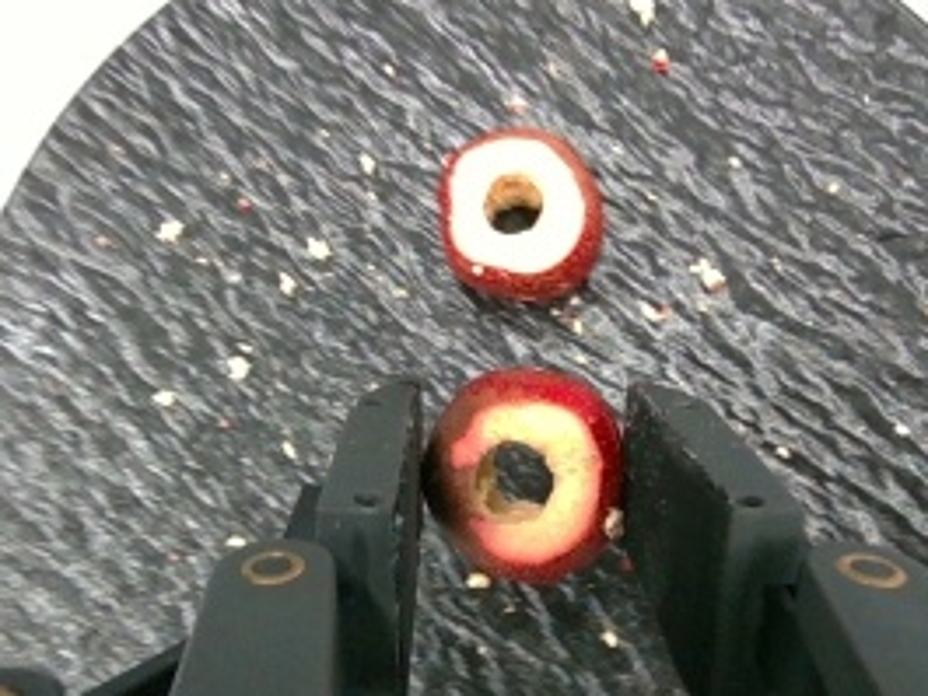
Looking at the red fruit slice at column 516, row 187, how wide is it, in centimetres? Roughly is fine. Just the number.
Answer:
3
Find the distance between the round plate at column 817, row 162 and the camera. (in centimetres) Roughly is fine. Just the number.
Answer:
13
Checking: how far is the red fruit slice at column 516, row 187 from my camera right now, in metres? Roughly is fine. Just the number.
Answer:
0.14
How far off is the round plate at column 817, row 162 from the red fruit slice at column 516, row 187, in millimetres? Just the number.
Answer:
53
